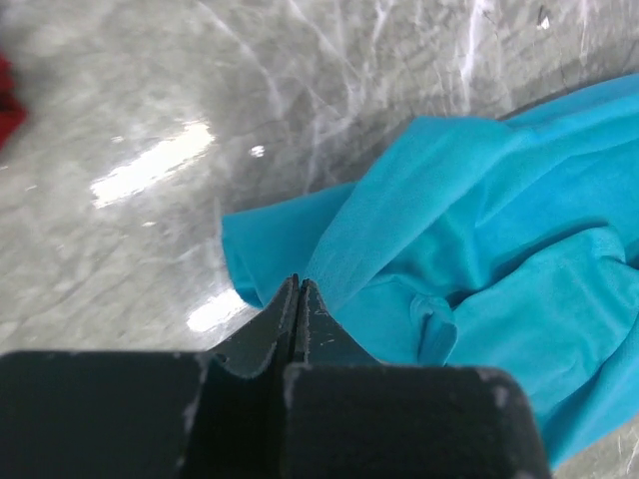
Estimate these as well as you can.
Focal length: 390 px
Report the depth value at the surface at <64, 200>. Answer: About 196 mm
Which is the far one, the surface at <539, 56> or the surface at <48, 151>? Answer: The surface at <539, 56>
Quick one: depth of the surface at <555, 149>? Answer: About 220 mm
